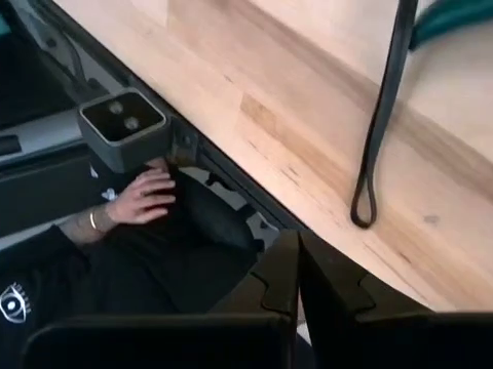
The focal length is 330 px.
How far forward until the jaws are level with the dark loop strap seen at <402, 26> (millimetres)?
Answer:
35
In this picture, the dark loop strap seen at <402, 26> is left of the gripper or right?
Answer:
right
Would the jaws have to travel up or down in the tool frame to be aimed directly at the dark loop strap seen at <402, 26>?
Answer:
up
